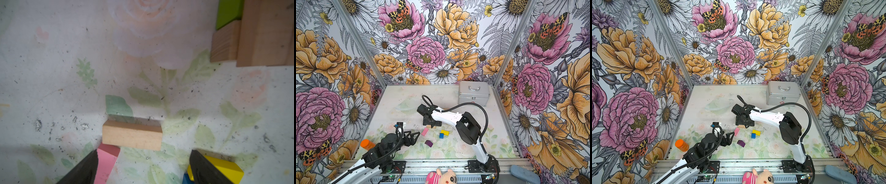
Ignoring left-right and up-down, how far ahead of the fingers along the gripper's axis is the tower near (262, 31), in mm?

23 millimeters.

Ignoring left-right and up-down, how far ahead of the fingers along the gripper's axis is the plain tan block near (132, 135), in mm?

33 millimeters.

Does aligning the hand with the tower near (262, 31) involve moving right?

Yes.

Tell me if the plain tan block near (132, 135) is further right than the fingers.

No.

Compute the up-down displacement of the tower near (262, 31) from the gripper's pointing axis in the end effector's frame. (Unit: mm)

Up by 93 millimeters.

